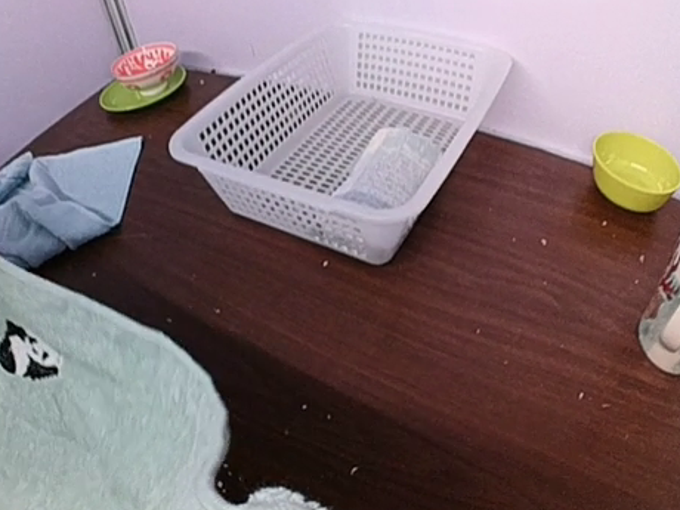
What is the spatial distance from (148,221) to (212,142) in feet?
0.404

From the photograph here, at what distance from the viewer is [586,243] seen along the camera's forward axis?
48.4 centimetres

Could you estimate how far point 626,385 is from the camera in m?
0.374

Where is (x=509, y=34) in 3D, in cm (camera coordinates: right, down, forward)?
(21.0, -26.9, 55.3)

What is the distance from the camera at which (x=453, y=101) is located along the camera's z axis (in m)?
0.625

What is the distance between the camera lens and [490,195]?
21.29 inches

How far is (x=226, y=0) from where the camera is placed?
0.719 m

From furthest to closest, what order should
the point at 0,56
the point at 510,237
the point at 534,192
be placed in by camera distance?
the point at 0,56, the point at 534,192, the point at 510,237

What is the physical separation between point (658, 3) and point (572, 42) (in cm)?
11.8

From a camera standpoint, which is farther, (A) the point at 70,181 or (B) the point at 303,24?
(B) the point at 303,24

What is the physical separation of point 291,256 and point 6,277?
0.271m

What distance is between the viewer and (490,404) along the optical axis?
0.376 metres

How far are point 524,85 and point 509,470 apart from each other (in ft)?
1.518

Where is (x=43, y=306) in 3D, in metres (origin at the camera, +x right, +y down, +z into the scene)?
(-0.202, 0.034, 0.300)

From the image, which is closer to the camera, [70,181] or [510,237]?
[510,237]

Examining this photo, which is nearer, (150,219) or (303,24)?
(150,219)

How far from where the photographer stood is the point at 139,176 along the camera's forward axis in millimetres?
611

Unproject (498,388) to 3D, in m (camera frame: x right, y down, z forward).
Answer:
(0.131, 0.106, 0.386)

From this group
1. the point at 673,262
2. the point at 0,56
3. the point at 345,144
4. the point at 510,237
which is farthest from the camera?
the point at 0,56

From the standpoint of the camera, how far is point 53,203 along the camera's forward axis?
0.528 meters

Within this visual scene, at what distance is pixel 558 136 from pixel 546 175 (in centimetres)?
8.3

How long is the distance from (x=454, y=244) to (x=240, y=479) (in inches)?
11.77

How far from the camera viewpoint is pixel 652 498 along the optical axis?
0.305m
